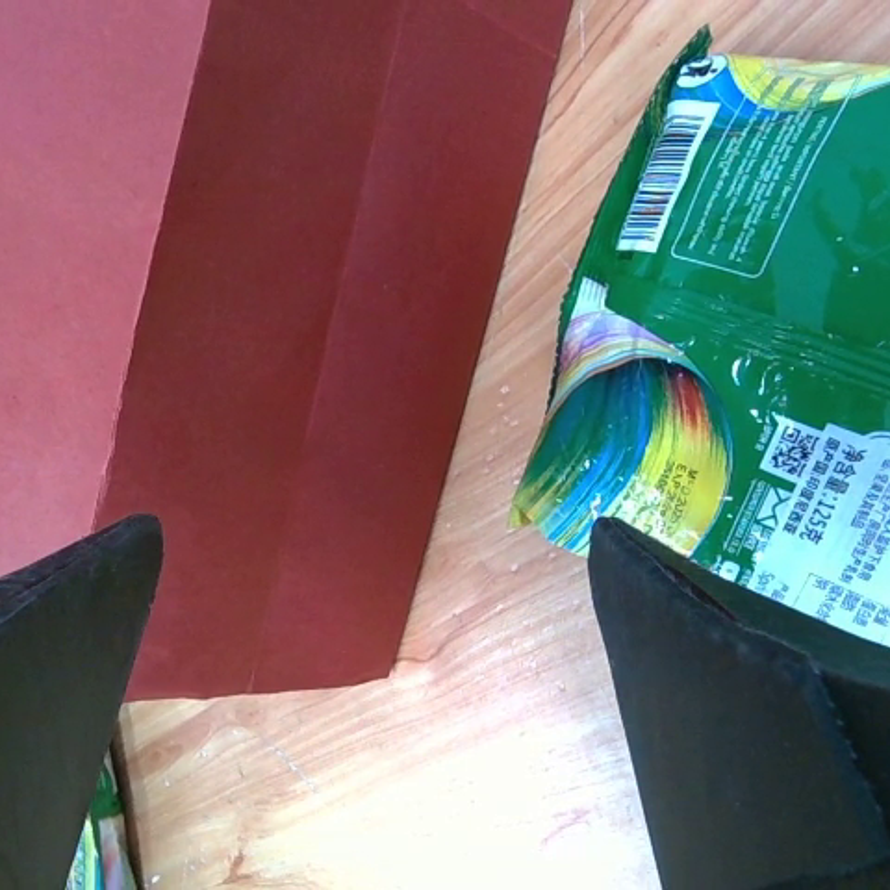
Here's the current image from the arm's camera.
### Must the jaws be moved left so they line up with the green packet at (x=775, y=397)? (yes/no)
no

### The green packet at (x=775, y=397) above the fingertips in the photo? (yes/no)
Yes.

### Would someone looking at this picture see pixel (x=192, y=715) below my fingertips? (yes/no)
Yes.

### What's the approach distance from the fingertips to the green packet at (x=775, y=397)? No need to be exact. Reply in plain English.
Looks like 1 inch.

